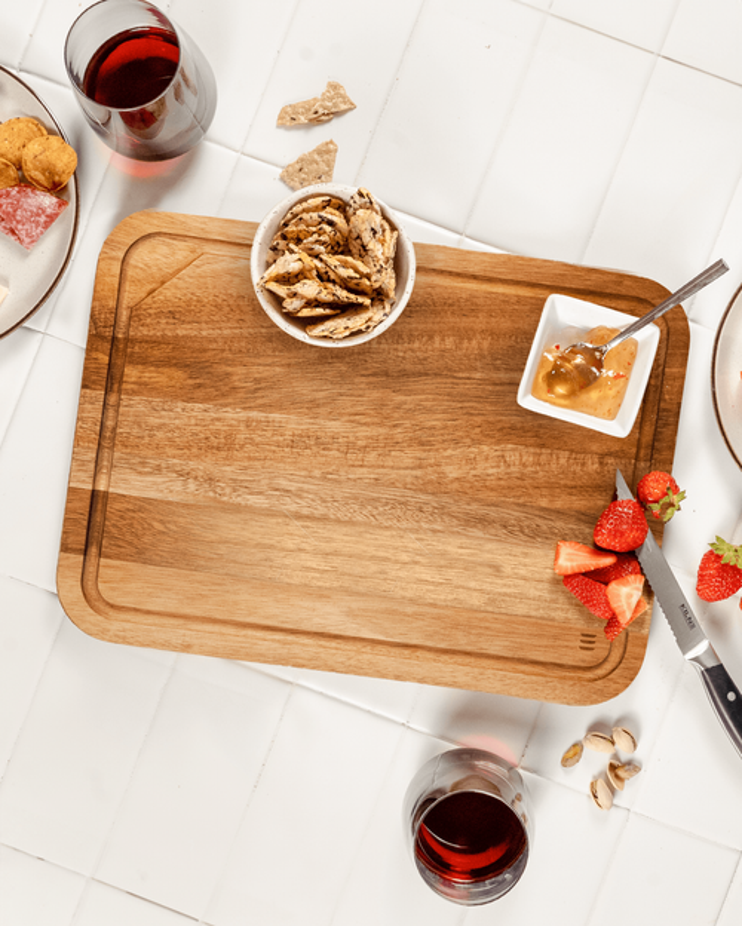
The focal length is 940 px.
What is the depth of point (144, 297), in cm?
64.6
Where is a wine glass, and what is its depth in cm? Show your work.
Pixel: (468, 825)
Edges: (460, 748), (477, 904)
Size in the image = √((477 - 460)² + (904 - 748)²) = 157 px
True size ≈ 11.0 cm
Distance from the camera = focal length · true size / size in the image = 940 · 11.0 / 157 = 65.9 cm
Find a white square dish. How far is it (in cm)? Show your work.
Pixel: (583, 322)
Edges: (548, 299), (632, 426)
Size in the image = √((632 - 548)² + (426 - 299)²) = 152 px
True size ≈ 10.0 cm
Distance from the camera = focal length · true size / size in the image = 940 · 10.0 / 152 = 61.8 cm
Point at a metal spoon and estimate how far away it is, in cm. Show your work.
Pixel: (592, 355)
Edges: (548, 388), (724, 263)
Size in the image = √((724 - 548)² + (388 - 263)²) = 216 px
True size ≈ 14.3 cm
Distance from the camera = focal length · true size / size in the image = 940 · 14.3 / 216 = 62.2 cm
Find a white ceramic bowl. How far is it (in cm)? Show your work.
Pixel: (300, 324)
Edges: (253, 247), (411, 291)
Size in the image = √((411 - 253)² + (291 - 247)²) = 164 px
True size ≈ 10.3 cm
Distance from the camera = focal length · true size / size in the image = 940 · 10.3 / 164 = 59.0 cm
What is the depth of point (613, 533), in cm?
62.7
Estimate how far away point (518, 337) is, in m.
0.644
